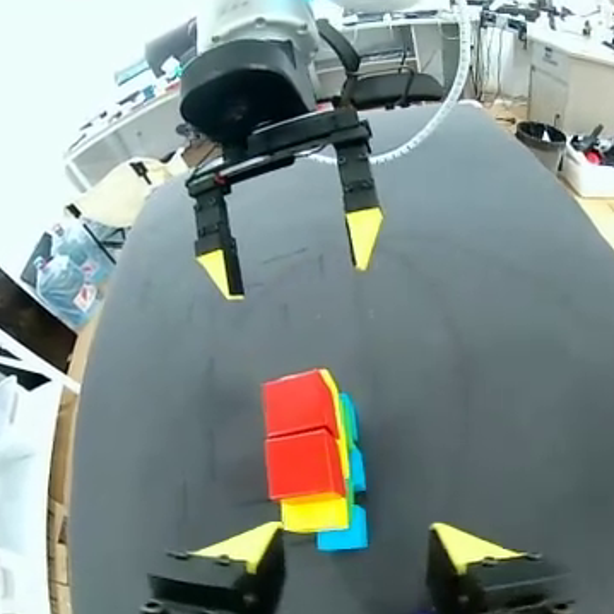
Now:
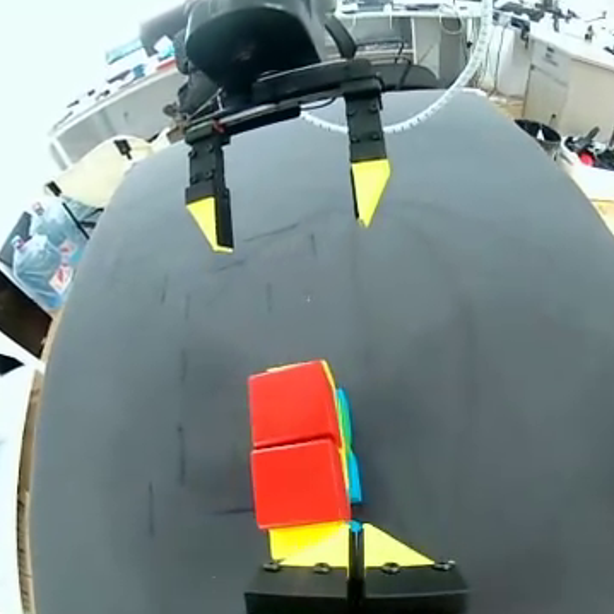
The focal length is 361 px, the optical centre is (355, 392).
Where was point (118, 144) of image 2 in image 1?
[135, 166]
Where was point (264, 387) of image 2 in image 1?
[275, 391]
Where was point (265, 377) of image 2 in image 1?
[278, 383]
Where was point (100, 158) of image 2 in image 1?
[117, 180]
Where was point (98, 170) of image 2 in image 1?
[117, 192]
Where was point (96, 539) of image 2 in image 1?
[133, 533]
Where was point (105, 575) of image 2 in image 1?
[140, 565]
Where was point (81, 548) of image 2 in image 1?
[118, 542]
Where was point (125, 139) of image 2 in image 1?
[141, 161]
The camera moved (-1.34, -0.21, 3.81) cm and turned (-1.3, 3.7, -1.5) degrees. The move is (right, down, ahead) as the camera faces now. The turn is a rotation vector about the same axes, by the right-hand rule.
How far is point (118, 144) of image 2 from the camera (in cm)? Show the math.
Match in image 1: (135, 166)
Lens distortion: too large to triangulate
Depth by eye ≈ 89.6 cm
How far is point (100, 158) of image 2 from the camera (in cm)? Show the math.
Match in image 1: (117, 180)
Lens distortion: too large to triangulate
Depth by eye ≈ 91.0 cm
